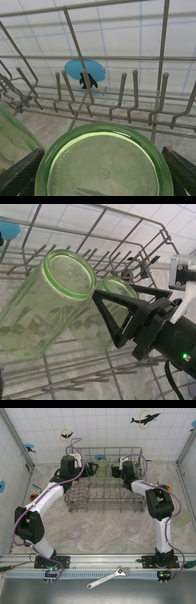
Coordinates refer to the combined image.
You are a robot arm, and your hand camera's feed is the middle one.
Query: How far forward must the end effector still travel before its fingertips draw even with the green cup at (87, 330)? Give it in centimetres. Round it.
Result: Roughly 21 centimetres
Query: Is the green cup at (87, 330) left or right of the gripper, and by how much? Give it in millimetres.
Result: 31 millimetres to the left
